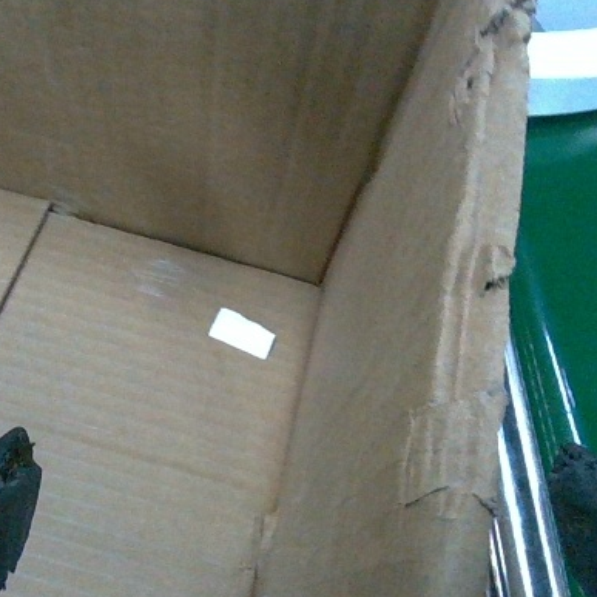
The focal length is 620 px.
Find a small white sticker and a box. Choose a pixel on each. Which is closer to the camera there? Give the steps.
Small white sticker: pixel (235, 330), depth ≈ 30.1 cm
Box: pixel (84, 142), depth ≈ 27.0 cm
Compare the depths: 27.0 < 30.1
Closer to the camera: box
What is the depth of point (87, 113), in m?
0.254
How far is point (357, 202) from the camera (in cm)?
25.2
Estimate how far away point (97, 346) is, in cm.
29.2
